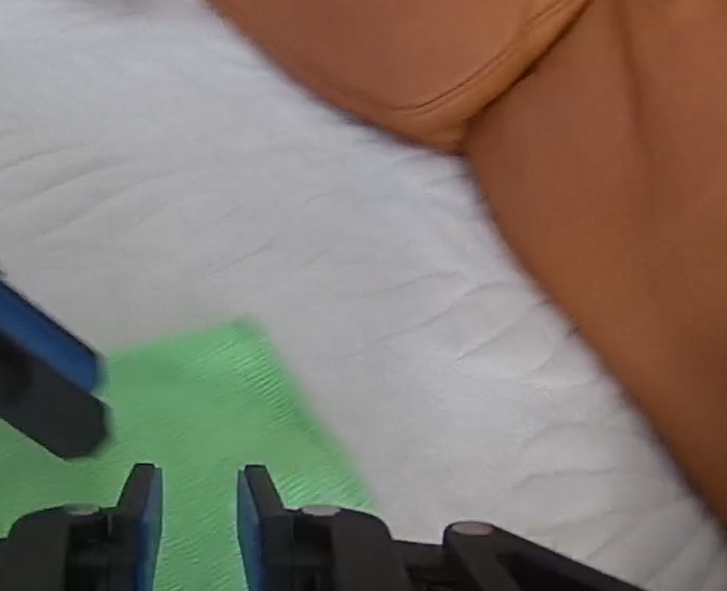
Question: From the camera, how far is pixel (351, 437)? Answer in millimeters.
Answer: 235

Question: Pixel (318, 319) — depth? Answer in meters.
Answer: 0.270

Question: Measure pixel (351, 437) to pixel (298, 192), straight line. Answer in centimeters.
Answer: 13.6

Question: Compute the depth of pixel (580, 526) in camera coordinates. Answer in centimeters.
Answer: 24.3

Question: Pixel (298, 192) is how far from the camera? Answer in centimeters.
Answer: 32.7

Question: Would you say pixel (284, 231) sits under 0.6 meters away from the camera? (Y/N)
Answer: Y

